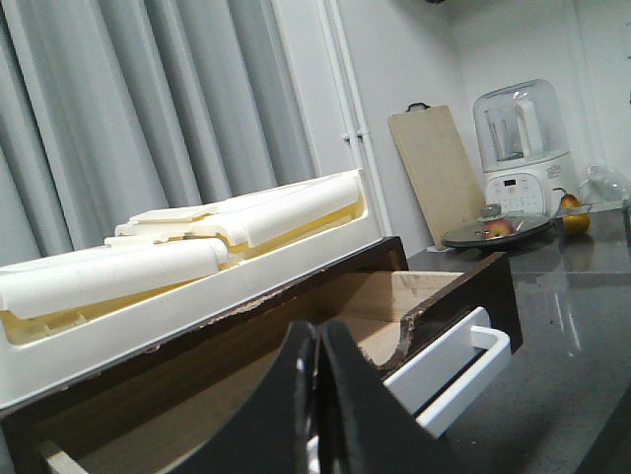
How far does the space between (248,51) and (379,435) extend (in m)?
1.05

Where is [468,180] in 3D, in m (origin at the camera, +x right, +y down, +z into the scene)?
(0.447, -0.109, 1.426)

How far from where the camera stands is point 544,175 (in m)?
1.18

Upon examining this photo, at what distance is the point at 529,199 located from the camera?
3.927ft

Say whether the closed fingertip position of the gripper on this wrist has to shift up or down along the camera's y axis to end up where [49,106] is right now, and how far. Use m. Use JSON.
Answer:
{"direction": "up", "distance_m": 0.201}

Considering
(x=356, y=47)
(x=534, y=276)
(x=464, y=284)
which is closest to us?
(x=464, y=284)

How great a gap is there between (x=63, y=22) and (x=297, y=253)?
2.126 ft

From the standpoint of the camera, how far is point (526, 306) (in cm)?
75.3

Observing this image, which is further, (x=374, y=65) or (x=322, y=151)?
(x=374, y=65)

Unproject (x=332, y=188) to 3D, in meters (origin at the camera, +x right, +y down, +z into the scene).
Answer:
(0.015, -0.026, 0.434)

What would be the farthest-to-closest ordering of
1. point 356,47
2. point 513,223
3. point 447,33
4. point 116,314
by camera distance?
point 447,33, point 356,47, point 513,223, point 116,314

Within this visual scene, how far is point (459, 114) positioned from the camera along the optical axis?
1481 millimetres

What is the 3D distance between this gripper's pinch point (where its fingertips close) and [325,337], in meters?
0.02

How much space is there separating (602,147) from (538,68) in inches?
10.93

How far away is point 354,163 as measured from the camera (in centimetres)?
117.4

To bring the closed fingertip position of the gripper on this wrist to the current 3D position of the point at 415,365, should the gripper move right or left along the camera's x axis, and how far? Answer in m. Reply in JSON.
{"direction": "right", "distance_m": 0.058}

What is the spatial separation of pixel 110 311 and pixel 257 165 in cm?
73.5

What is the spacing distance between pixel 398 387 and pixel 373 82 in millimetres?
1057

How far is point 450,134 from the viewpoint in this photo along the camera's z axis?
1.40m

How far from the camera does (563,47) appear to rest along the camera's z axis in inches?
52.00

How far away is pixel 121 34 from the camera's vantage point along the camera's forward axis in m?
0.85

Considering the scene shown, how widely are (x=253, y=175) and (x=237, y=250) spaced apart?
0.67 meters

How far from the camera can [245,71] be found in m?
1.00

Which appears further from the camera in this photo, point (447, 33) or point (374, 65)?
point (447, 33)

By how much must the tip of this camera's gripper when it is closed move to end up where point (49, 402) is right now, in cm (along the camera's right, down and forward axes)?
(-14.2, 6.6, 14.7)

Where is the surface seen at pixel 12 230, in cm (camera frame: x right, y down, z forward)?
(-43.0, 1.9, 69.6)
